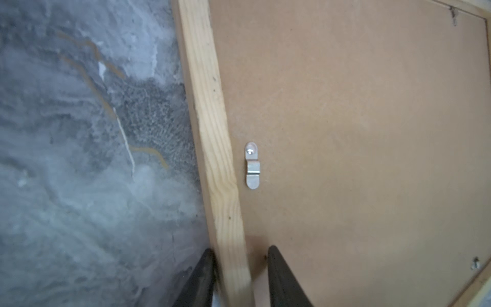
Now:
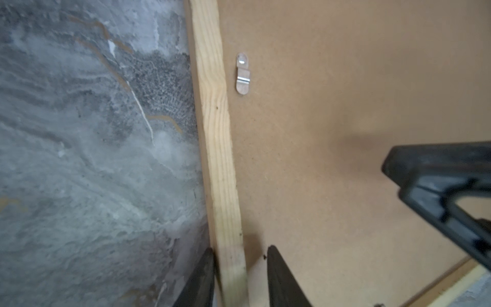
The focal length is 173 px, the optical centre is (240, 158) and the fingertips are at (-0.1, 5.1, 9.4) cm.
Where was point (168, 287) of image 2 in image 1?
out of view
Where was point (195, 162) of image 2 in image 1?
[178, 202]
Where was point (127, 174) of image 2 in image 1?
[98, 211]
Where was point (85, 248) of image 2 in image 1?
[32, 295]
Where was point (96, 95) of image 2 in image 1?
[75, 120]
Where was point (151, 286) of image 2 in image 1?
out of view
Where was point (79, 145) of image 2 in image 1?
[46, 174]
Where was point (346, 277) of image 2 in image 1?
out of view
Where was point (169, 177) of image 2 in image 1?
[146, 217]
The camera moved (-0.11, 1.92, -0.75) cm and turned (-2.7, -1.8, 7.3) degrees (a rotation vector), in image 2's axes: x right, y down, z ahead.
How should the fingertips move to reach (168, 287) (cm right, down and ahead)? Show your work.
Match in image 1: out of view, so can't triangulate
Depth by eye: about 9.6 cm
Right of the camera: about -4.0 cm
Down from the camera: about 6.7 cm
Offset = (right, down, depth) - fingertips = (-4.0, 6.7, 9.6) - (-0.1, 5.1, 9.4) = (-3.9, 1.6, 0.2) cm
Would closing now pinch that exact spot? maybe
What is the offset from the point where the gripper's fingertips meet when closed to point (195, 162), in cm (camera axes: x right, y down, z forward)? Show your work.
Match in image 1: (178, 202)
Lens distortion: small
Without the rotation = (178, 202) rotated by (2.7, 1.8, -7.3) degrees = (190, 200)
Shift in y = 200 - 162 = 38 px
Pixels from centre = 200 - 158 = 42 px
Depth = (focal length * move down - pixels from centre * move ahead) / shift = (173 * 1.92 - 42 * (-0.75)) / 38 = (332.16 - (-31.5)) / 38 = 363.66 / 38 = 9.6 cm
Right of the camera = (x - centre x) * depth / focal length = (195 - 240) * 9.6 / 173 = -2.5 cm
Down from the camera = (y - centre y) * depth / focal length = (162 - 158) * 9.6 / 173 = 0.2 cm
Offset = (right, down, depth) - fingertips = (-2.5, 0.2, 9.6) - (-0.1, 5.1, 9.4) = (-2.4, -4.9, 0.2) cm
Would closing now pinch that exact spot? no
